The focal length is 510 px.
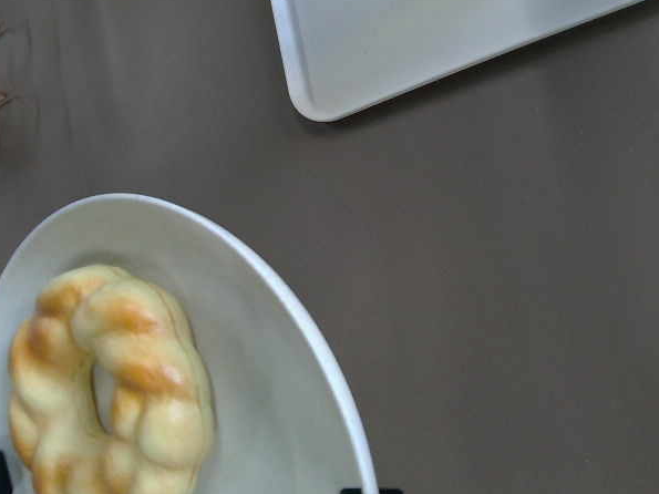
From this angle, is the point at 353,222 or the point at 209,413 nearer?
the point at 209,413

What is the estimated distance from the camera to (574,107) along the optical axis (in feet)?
1.024

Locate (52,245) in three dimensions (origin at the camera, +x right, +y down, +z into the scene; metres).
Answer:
(-0.106, -0.001, 0.195)

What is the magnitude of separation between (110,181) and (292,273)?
0.232 metres

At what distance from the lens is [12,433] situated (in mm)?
195

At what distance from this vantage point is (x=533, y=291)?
0.323m

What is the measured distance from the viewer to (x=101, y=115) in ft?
1.694

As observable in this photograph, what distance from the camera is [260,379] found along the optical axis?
166mm

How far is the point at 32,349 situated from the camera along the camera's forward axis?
0.190 metres

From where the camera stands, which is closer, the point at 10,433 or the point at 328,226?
the point at 10,433

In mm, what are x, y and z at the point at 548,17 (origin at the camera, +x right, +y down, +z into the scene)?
(136, -143, 316)

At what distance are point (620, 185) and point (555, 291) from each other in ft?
0.240

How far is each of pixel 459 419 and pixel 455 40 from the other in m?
0.255

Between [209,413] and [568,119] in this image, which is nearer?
[209,413]

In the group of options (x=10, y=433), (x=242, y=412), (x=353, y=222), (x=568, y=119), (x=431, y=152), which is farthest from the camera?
(x=353, y=222)

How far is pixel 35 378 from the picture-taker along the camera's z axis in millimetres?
189

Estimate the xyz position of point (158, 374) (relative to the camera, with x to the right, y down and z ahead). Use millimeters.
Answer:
(-56, 42, 168)

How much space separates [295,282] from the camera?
407 millimetres

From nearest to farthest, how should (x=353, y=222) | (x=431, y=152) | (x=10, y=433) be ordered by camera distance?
(x=10, y=433) < (x=431, y=152) < (x=353, y=222)

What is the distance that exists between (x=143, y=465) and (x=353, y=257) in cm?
23.7

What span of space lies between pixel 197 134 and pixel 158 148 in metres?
0.048

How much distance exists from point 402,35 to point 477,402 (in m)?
0.258

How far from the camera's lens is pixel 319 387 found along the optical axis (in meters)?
0.146
